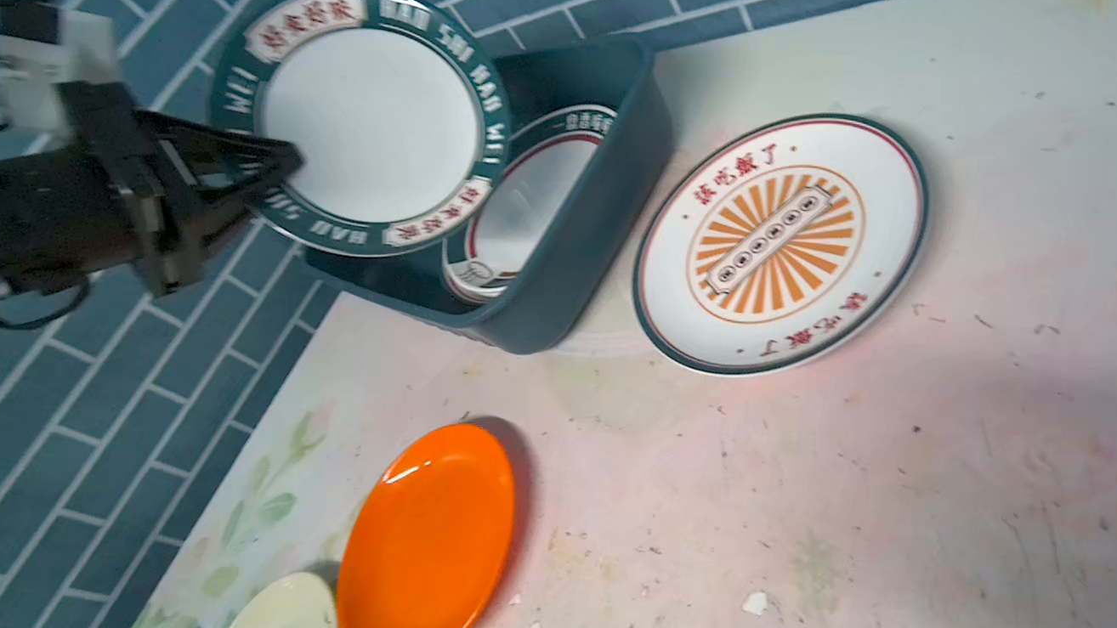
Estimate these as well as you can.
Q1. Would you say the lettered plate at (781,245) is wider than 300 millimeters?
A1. nope

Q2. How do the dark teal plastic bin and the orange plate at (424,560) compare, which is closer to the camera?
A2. the orange plate

